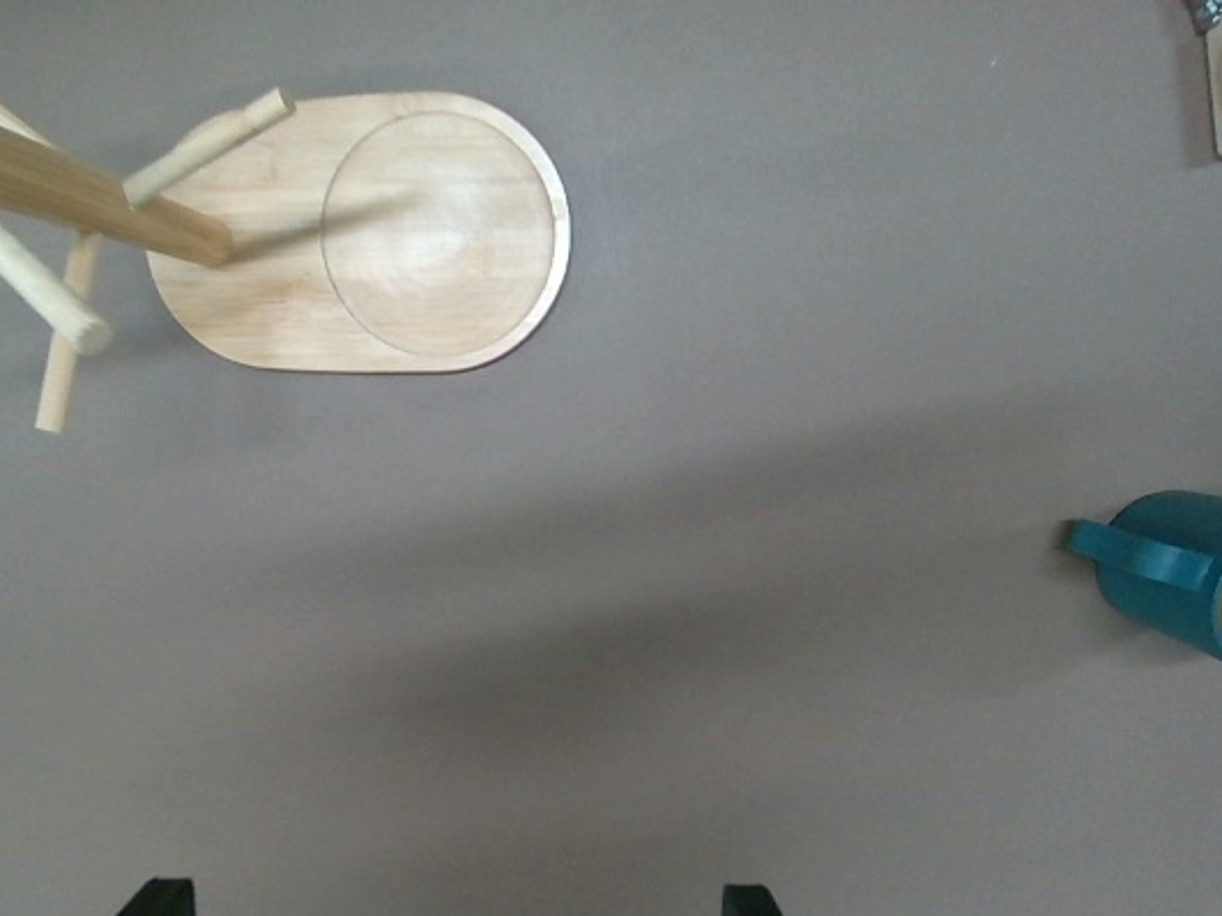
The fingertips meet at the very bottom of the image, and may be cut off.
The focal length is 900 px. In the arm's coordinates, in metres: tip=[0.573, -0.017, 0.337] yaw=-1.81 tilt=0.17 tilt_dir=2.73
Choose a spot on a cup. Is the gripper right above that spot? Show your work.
Cup: at (1172, 553)
Going straight down, the gripper lands at: (515, 520)
Offset right in the image ≈ 0.320 m
Offset up in the image ≈ -0.008 m
Image right, in the arm's axes = (cos(yaw), sin(yaw)) = (cos(-1.81), sin(-1.81)) = (-0.237, -0.972)
Image up, in the arm's axes = (-sin(yaw), cos(yaw)) = (0.972, -0.237)
Move = offset right * image right + offset up * image up = 0.320 * (-0.237, -0.972) + (-0.008) * (0.972, -0.237) = (-0.084, -0.309) m
Target = tip + move = (0.573, -0.017) + (-0.084, -0.309) = (0.489, -0.326) m
Length of the move = sqrt((-0.084)^2 + (-0.309)^2) = 0.320 m
Lined up (within 0.02 m)? 0.320 >= 0.02, so no
